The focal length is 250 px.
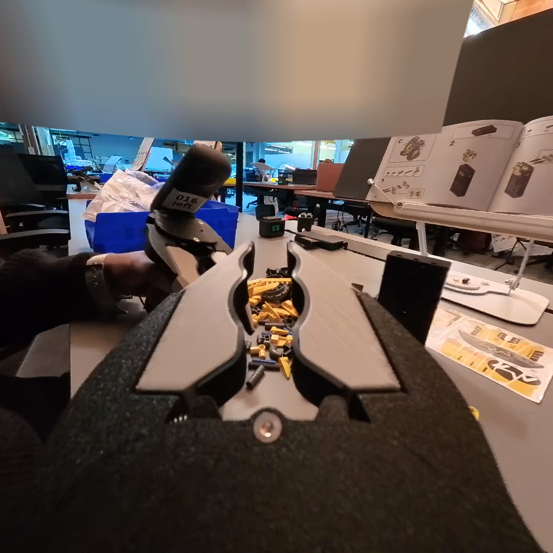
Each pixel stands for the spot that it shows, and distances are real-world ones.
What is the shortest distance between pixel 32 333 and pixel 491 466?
0.434 m

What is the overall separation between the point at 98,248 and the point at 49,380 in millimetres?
240

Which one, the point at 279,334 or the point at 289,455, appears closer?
the point at 289,455

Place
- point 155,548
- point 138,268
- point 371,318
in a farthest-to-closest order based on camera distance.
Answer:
point 138,268 → point 371,318 → point 155,548

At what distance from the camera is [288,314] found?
331 millimetres

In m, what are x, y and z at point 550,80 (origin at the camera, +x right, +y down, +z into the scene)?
(0.355, -0.255, 0.320)

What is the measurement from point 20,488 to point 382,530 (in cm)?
24.5

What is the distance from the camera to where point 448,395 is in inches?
2.50

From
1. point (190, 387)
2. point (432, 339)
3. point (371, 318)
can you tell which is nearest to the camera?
point (190, 387)

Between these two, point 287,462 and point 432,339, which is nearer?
point 287,462

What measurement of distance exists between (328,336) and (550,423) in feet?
0.863

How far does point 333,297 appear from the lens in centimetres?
9.4

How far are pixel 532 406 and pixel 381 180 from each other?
1.243 feet

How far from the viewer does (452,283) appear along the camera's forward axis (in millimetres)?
449

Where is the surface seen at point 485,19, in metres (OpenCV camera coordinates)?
(2.502, -3.073, 2.926)

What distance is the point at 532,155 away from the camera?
0.317 meters

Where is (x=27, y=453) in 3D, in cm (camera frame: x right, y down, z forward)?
(-17.9, 12.8, 18.5)

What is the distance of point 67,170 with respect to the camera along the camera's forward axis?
443.4 cm

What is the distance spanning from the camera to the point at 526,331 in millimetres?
340

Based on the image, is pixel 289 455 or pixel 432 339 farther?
pixel 432 339

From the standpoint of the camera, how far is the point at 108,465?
4.8 centimetres

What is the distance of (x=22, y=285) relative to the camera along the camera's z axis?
0.970ft

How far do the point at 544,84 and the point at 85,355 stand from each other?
637 millimetres
